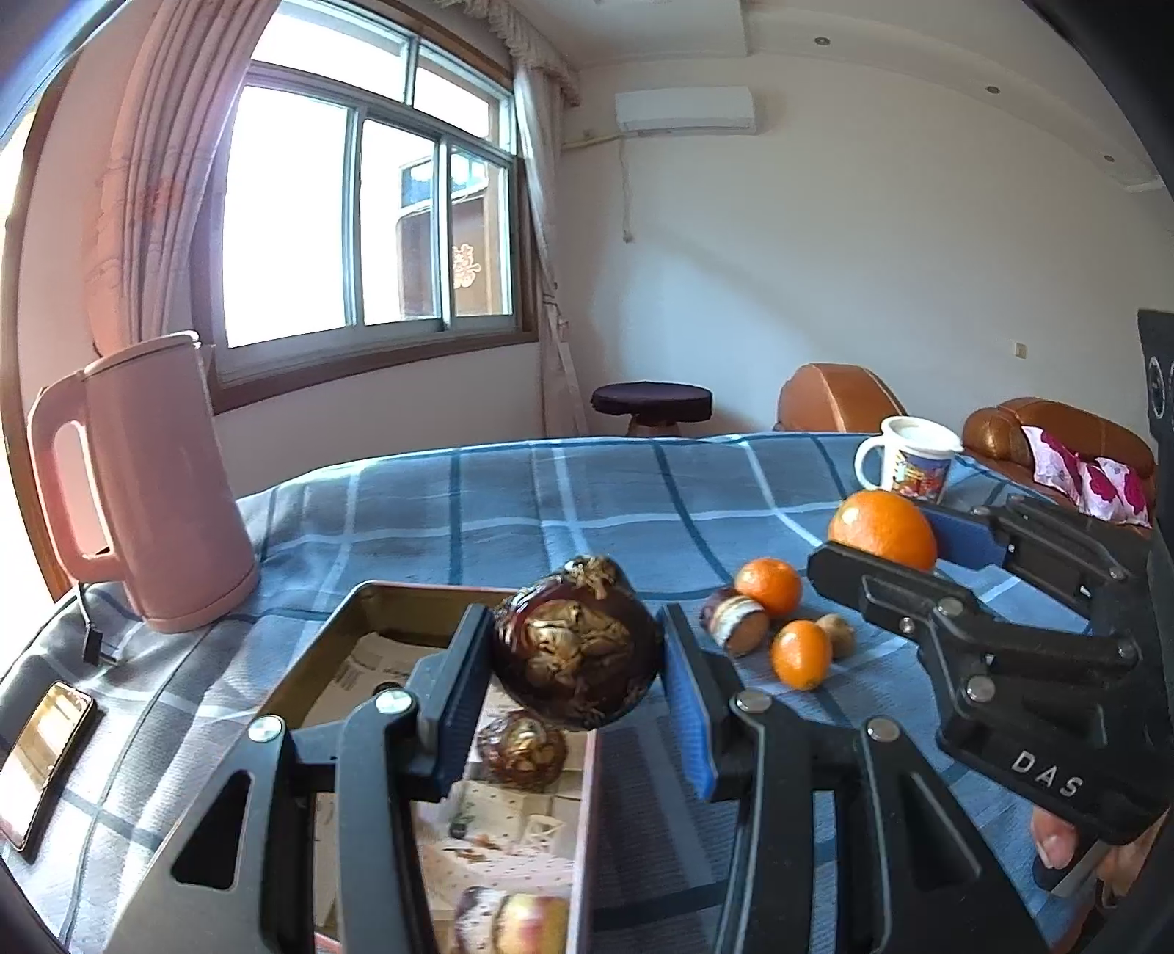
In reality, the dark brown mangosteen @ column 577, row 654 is 4 cm wide.
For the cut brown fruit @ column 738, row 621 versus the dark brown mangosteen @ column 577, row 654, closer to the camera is the dark brown mangosteen.
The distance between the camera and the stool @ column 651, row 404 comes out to 202 cm.
